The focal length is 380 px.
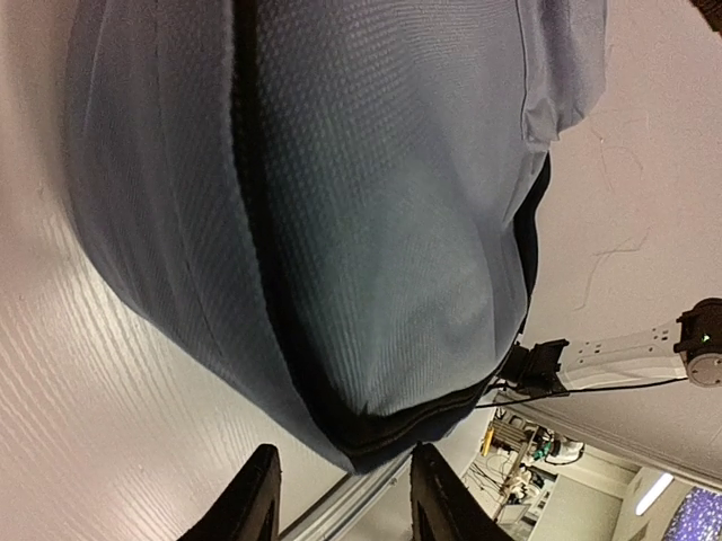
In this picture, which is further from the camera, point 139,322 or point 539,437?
point 539,437

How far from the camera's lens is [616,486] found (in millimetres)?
4475

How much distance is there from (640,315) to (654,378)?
0.259m

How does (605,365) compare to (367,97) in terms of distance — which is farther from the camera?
(605,365)

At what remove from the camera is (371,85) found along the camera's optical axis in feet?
0.261

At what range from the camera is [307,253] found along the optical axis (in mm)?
79

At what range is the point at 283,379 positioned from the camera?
8.2 cm

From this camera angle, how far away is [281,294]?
0.256 feet

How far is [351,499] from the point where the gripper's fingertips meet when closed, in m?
0.339

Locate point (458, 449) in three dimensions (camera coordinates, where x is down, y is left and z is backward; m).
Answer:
(0.395, -0.228, -0.731)

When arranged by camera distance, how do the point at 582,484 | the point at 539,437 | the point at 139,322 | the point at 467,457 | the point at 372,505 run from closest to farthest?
the point at 139,322, the point at 372,505, the point at 467,457, the point at 539,437, the point at 582,484

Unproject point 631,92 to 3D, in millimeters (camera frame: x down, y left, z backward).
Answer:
(-275, -451, -463)

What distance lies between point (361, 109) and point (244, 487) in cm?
8.2

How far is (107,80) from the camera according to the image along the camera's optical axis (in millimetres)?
97

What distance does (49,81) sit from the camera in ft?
0.317

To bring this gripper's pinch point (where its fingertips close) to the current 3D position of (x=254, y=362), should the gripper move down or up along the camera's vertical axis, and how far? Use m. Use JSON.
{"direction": "up", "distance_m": 0.029}

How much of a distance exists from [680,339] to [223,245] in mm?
503

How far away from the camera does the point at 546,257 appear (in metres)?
0.669

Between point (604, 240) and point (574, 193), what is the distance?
101mm

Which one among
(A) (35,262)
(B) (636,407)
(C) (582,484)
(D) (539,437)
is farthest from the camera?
(C) (582,484)

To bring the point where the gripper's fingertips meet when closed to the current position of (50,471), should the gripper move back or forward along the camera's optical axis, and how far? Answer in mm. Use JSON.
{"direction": "forward", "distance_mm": 32}

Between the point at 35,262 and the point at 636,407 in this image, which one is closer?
the point at 35,262

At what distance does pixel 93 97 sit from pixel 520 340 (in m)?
0.832

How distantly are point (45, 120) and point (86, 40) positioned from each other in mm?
32

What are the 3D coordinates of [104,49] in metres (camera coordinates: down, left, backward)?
(-0.070, 0.081, -0.094)

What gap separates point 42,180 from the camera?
106 mm

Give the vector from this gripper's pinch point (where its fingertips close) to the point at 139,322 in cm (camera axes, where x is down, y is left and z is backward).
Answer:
(-2.5, 9.6, -6.1)
